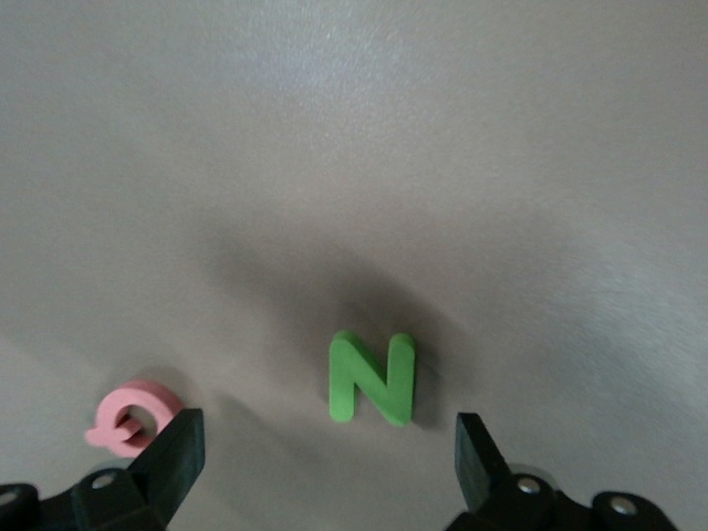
distance camera to the pink letter at <134, 416> (metres): 0.170
measured distance the pink letter at <134, 416> to the spot at <263, 300> (metres): 0.074
the spot at <526, 362> depth (metres): 0.151
distance from the spot at <516, 343> to the spot at <526, 362> (metres): 0.008
the spot at <169, 404> depth from viewpoint (metres): 0.163
the spot at <530, 388> ↔ the spot at <160, 267> distance (metres): 0.140
estimated depth of the spot at <160, 267> (metres): 0.156
the spot at <169, 404> to the spot at <333, 469> straight line (metres): 0.068
